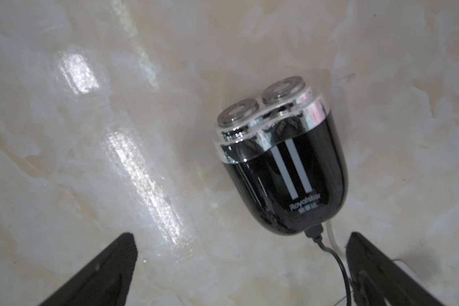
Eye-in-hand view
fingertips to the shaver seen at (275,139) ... 0.046 m
